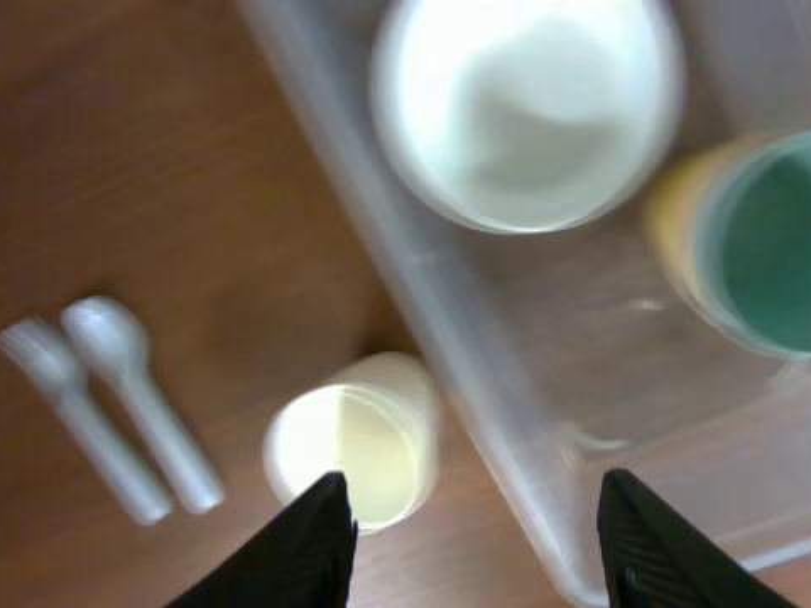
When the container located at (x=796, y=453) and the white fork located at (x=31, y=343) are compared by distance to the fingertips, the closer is the container.
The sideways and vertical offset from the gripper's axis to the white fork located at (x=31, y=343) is 12.0 inches to the left and 4.4 inches down.
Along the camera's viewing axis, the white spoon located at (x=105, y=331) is 13.9 inches out.
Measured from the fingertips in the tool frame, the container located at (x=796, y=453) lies 7.5 inches to the right, 6.0 inches down and 7.3 inches forward.
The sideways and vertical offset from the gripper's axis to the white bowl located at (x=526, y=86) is 0.9 inches to the right and 2.0 inches up.
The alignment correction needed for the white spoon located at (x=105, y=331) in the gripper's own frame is 9.6 inches to the left and 3.9 inches down.
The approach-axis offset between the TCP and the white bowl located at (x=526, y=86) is 8.8 inches.
